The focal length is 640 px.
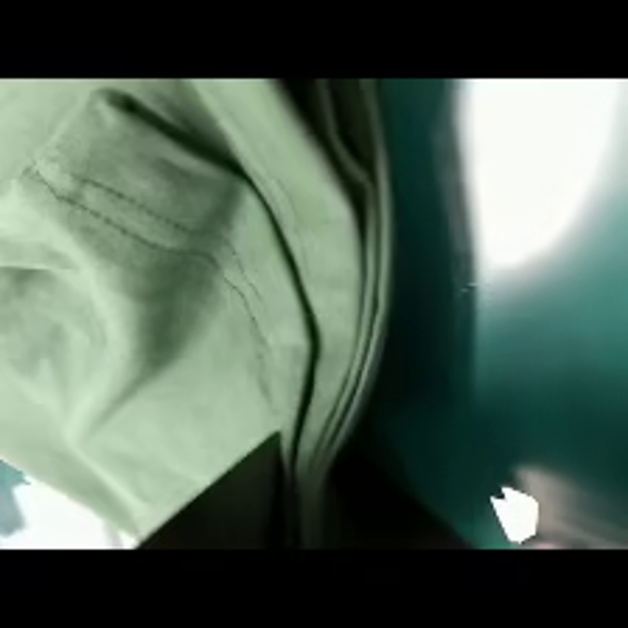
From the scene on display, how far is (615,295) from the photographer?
0.327 feet

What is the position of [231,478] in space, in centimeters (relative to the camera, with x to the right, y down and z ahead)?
(-0.9, 2.7, 13.4)

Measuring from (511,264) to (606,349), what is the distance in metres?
0.020

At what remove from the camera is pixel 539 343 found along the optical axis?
4.41 inches

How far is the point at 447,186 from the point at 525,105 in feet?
0.059

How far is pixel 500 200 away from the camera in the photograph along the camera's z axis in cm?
10.4

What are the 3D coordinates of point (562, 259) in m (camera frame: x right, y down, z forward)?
(0.046, -0.014, 0.102)

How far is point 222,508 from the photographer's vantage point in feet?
0.389

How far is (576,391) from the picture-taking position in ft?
0.368

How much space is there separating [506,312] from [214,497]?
0.213 ft

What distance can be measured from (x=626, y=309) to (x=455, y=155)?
36 mm

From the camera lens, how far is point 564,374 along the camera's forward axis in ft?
0.367

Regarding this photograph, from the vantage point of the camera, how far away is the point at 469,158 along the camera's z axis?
0.104 metres

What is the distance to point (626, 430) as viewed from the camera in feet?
0.360

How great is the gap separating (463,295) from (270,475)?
55 millimetres

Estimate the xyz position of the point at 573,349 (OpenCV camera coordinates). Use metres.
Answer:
(0.051, 0.000, 0.109)

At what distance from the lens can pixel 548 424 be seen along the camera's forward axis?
4.69 inches

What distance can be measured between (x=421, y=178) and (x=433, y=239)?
0.037ft
